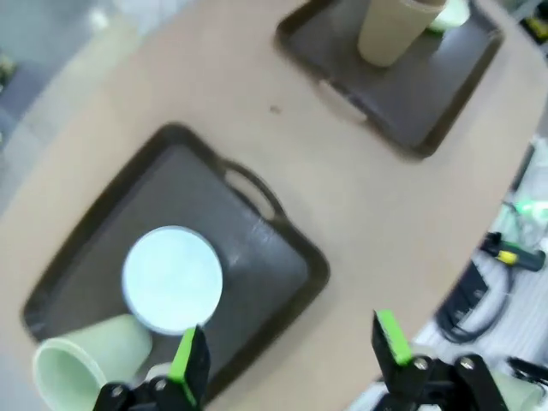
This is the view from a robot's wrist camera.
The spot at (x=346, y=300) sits 39.3 centimetres from the camera.
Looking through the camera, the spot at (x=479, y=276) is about 53.5 centimetres away.
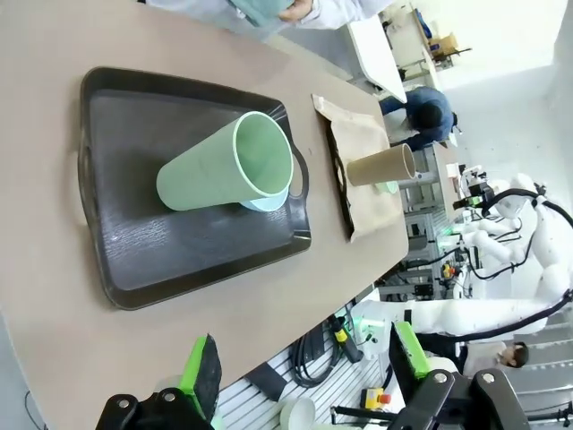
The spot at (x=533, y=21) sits 288.7 centimetres from the camera.
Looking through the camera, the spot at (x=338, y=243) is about 73.7 centimetres away.
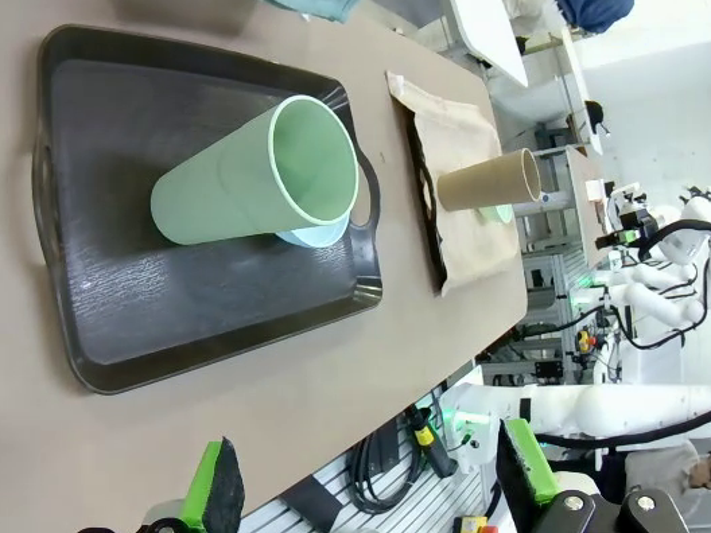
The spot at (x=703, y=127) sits 347.5 centimetres from the camera.
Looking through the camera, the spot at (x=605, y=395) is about 89.0 centimetres away.
